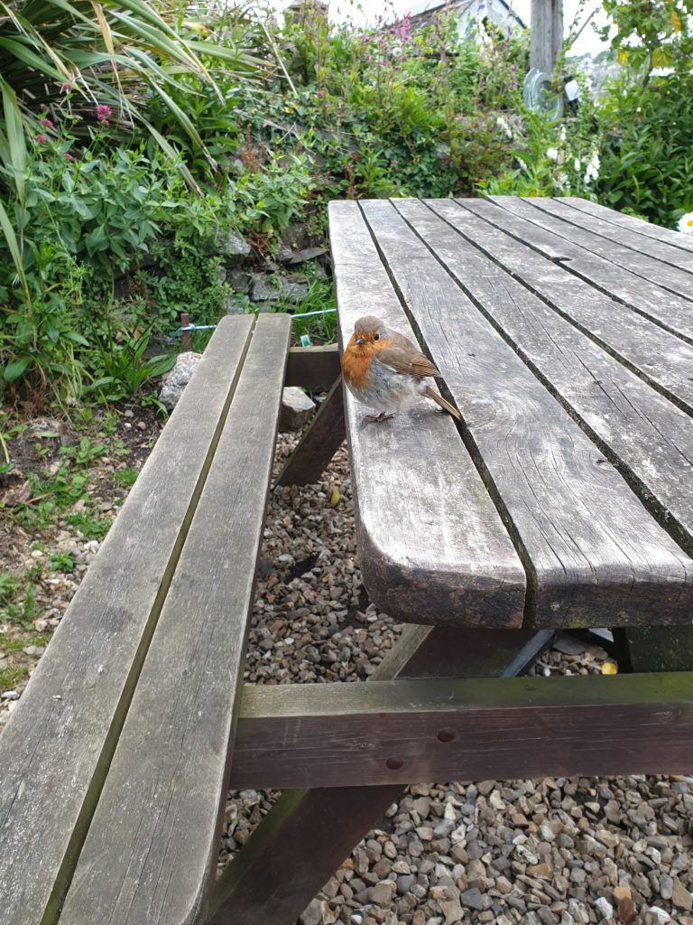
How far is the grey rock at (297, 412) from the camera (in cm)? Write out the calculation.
Opposite edges: (296, 387), (296, 432)
Real span ≈ 23.8 cm
Apparent span = 432 - 387 = 45 px
Focal length ≈ 750 px
Distance = focal length × real span / apparent span = 750 × 23.8 / 45 = 396.7 cm
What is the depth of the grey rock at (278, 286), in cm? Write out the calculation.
Opposite edges: (249, 287), (307, 289)
Real span ≈ 39.8 cm
Apparent span = √((307 - 249)² + (289 - 287)²) = 58 px
Distance = focal length × real span / apparent span = 750 × 39.8 / 58 = 514.7 cm
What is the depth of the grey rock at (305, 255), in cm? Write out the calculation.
Opposite edges: (277, 256), (327, 252)
Real span ≈ 35.8 cm
Apparent span = √((327 - 277)² + (256 - 252)²) = 50 px
Distance = focal length × real span / apparent span = 750 × 35.8 / 50 = 537.0 cm
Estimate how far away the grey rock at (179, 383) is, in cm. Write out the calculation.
Opposite edges: (198, 353), (166, 408)
Real span ≈ 34.6 cm
Apparent span = √((198 - 166)² + (408 - 353)²) = 64 px
Distance = focal length × real span / apparent span = 750 × 34.6 / 64 = 405.5 cm
